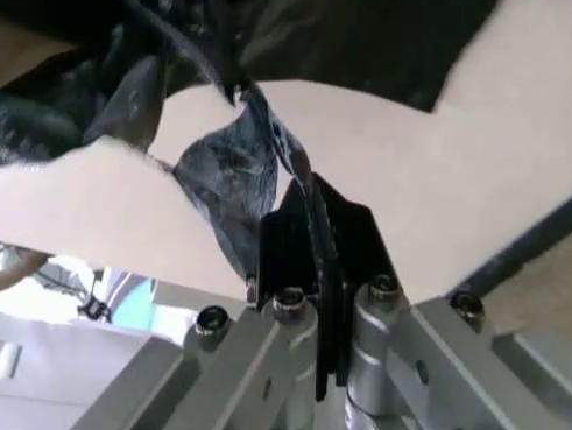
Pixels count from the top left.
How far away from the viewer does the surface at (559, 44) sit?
About 34.0 centimeters

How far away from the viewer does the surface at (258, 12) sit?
About 27.1 centimeters

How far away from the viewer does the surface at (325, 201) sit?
About 12.7 centimeters

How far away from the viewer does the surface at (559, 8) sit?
About 31.7 centimeters

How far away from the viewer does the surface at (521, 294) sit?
About 58.8 centimeters

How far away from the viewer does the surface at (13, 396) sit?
About 92.6 centimeters

